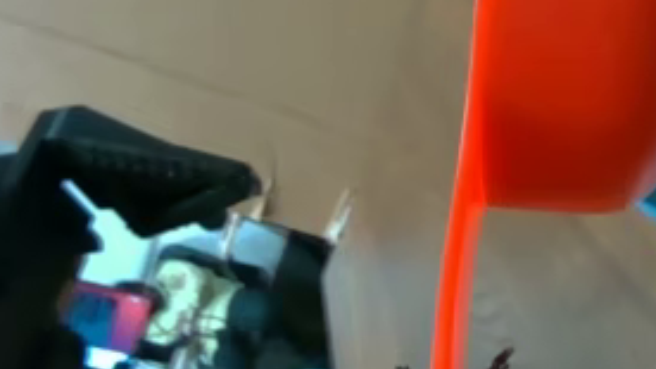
[request] Which is nearer in depth, the surface at column 257, row 163 or the surface at column 502, row 89?
[reply] The surface at column 502, row 89.
[request] Hey, which is nearer the camera, the surface at column 357, row 132 or the surface at column 400, row 229?
[reply] The surface at column 400, row 229.
[request] What's the straight distance from the surface at column 400, row 229 over to the surface at column 331, row 148?
[reply] ~304 mm.
[request] Distance of the surface at column 131, row 20 from the lens?
[reply] ~987 mm.
[request] what depth is the surface at column 298, row 58 at
[reply] ~1005 mm.
